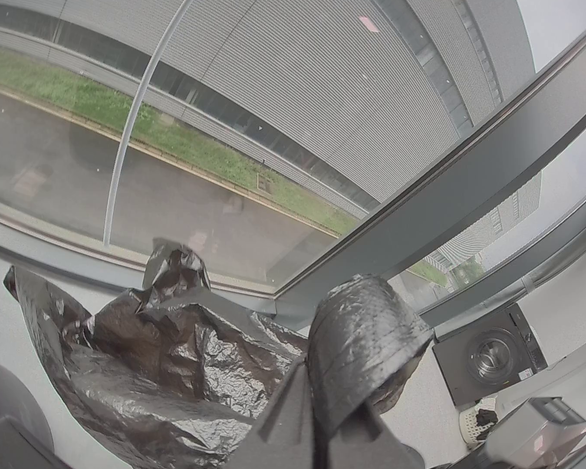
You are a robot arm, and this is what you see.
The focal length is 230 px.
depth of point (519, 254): 1098 mm
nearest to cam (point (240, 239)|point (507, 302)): Point (240, 239)
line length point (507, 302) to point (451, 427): 1101 mm
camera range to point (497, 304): 1320 mm
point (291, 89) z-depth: 350 mm
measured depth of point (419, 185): 543 mm
